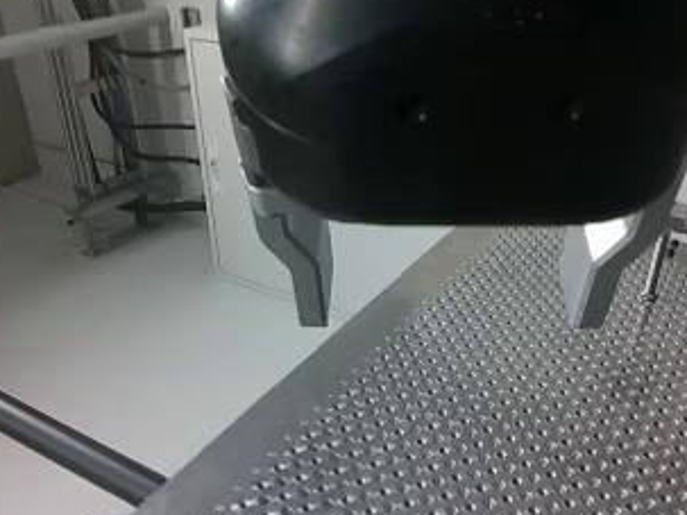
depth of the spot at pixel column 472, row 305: 0.72 m
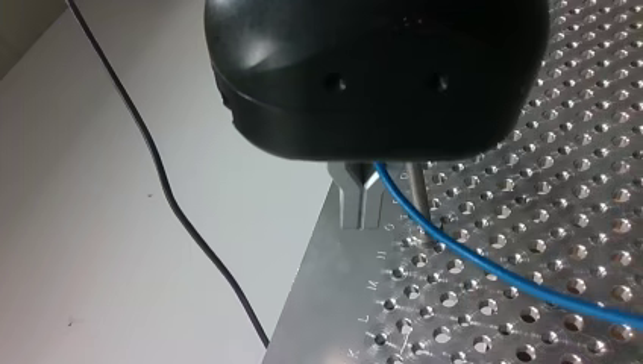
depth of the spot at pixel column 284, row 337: 0.26 m
